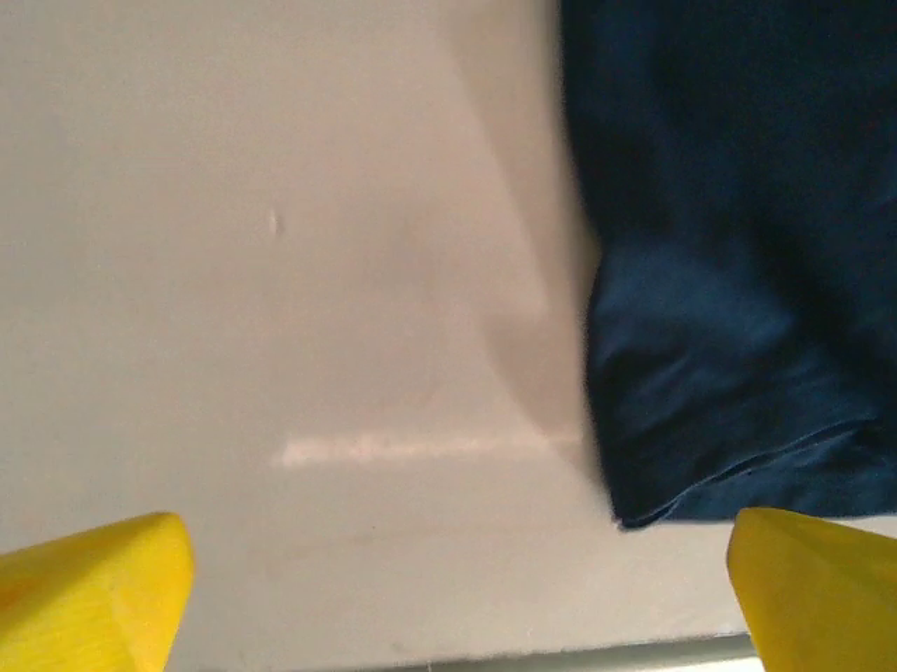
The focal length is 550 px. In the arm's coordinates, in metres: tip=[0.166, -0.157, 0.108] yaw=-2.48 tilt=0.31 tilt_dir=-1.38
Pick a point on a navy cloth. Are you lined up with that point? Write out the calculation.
Navy cloth: pixel (733, 122)
Spot straight below the gripper: (417, 391)
Gap right in the image ~ 0.101 m
Gap up in the image ~ 0.086 m
Image right, in the arm's axes = (cos(yaw), sin(yaw)) = (cos(-2.48), sin(-2.48)) = (-0.789, -0.614)
Image up, in the arm's axes = (-sin(yaw), cos(yaw)) = (0.614, -0.789)
Move = gap right * image right + gap up * image up = 0.101 * (-0.789, -0.614) + 0.086 * (0.614, -0.789) = (-0.027, -0.130) m
New position = tip + move = (0.166, -0.157) + (-0.027, -0.130) = (0.139, -0.287) m
Length of the move = sqrt((-0.027)**2 + (-0.130)**2) = 0.133 m
Lined up (within 0.02 m)? 0.133 >= 0.02, so no
